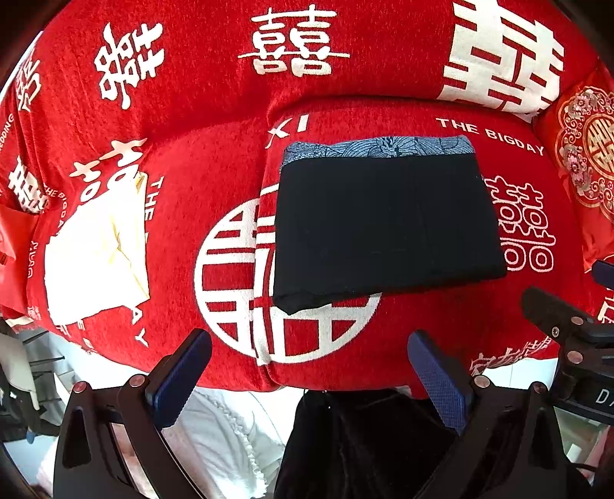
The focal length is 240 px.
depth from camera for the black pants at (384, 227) about 25.9 cm
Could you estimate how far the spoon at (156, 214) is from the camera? no spoon in this image
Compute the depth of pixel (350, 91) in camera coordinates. about 37.0 cm
